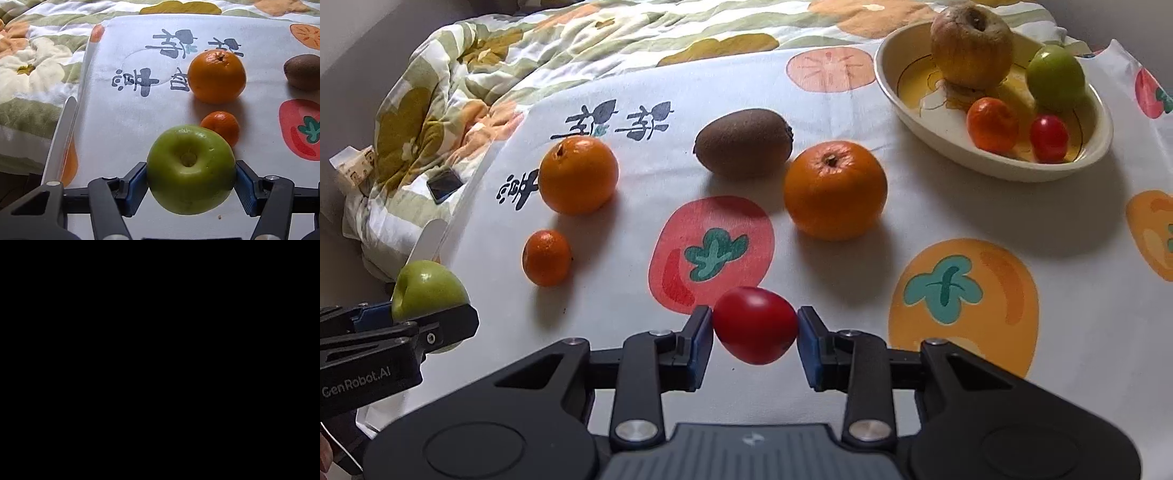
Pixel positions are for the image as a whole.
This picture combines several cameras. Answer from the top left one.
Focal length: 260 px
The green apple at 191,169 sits 12 centimeters from the camera.
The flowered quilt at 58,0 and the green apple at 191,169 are 97 centimeters apart.
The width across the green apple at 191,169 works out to 5 centimeters.
